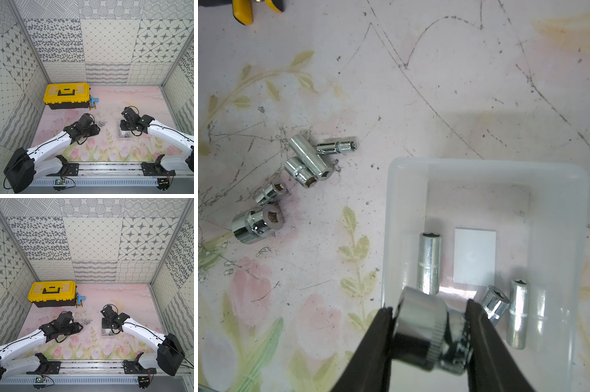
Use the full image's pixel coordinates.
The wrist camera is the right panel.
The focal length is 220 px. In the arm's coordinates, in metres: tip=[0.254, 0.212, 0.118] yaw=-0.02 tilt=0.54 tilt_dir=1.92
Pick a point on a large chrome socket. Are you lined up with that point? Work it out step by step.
Large chrome socket: at (429, 331)
Spot straight below the gripper: (427, 316)
Gap right in the picture ≈ 0.004 m
Gap up in the picture ≈ 0.003 m
Picture right, in the arm's axes = (cos(yaw), sin(yaw)) = (cos(-0.02), sin(-0.02)) = (1.000, -0.020)
Picture up, in the arm's axes = (-sin(yaw), cos(yaw)) = (0.020, 1.000)
Move = gap right × picture right + gap up × picture up = 0.004 × (1.000, -0.020) + 0.003 × (0.020, 1.000) = (0.004, 0.003) m
New position = tip + move = (0.254, 0.212) + (0.004, 0.003) = (0.258, 0.215) m
Length of the move = √(0.004² + 0.003²) = 0.005 m
Lined up (within 0.02 m)? 0.005 < 0.02, so yes
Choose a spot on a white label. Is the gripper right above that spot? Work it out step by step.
White label: at (474, 255)
Spot straight below the gripper: (427, 316)
Gap right in the picture ≈ 0.020 m
Gap up in the picture ≈ 0.001 m
Picture right, in the arm's axes = (cos(yaw), sin(yaw)) = (cos(-0.02), sin(-0.02)) = (1.000, -0.020)
Picture up, in the arm's axes = (-sin(yaw), cos(yaw)) = (0.020, 1.000)
Move = gap right × picture right + gap up × picture up = 0.020 × (1.000, -0.020) + 0.001 × (0.020, 1.000) = (0.020, 0.001) m
New position = tip + move = (0.254, 0.212) + (0.020, 0.001) = (0.274, 0.213) m
Length of the move = √(0.020² + 0.001²) = 0.02002 m
Lined up (within 0.02 m)? 0.02002 ≥ 0.02, so no
